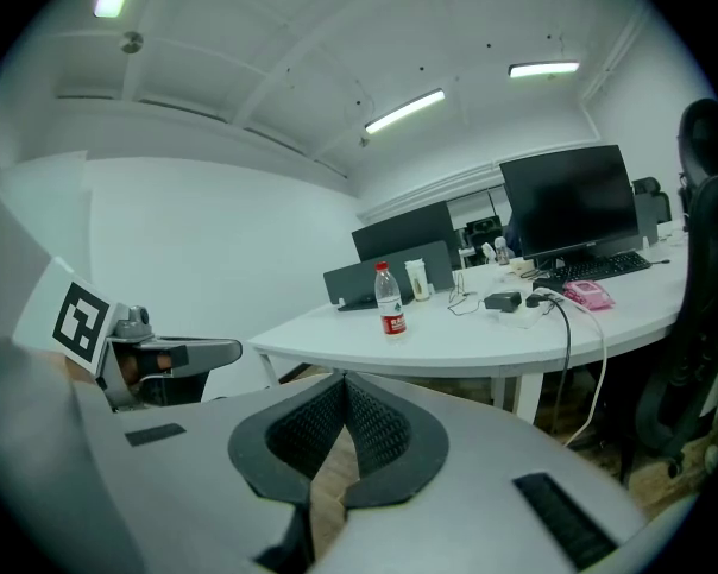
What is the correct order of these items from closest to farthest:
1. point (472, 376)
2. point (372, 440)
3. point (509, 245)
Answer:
point (372, 440)
point (472, 376)
point (509, 245)

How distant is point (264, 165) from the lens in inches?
74.59

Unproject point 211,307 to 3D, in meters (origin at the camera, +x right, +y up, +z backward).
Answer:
(-1.229, -0.175, -1.228)

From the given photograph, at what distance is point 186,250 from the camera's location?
1.106 meters

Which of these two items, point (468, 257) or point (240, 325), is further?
point (468, 257)

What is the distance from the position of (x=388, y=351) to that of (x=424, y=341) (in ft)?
0.333

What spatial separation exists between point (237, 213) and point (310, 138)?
2.110 meters

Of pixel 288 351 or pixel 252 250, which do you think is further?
pixel 252 250

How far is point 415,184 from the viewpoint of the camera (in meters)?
3.095

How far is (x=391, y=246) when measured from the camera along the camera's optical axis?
1070mm

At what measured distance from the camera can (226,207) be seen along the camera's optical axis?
1.441 metres

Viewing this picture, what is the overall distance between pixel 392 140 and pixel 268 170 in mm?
2610

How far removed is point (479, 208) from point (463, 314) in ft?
11.911

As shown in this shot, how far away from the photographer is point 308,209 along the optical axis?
241.9cm

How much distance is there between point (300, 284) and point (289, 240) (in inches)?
21.88

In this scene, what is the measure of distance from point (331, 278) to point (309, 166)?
2570mm

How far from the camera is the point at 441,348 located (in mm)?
395

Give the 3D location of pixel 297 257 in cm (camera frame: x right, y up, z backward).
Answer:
(-75.1, 36.5, -211.1)

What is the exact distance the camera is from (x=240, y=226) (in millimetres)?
1553

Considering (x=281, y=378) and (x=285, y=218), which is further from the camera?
(x=285, y=218)

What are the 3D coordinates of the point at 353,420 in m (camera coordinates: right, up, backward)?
(-0.003, -0.078, -0.092)

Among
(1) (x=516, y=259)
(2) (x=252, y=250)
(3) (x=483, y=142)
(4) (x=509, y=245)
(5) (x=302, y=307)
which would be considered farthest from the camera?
(3) (x=483, y=142)

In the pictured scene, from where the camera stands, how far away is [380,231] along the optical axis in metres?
1.074
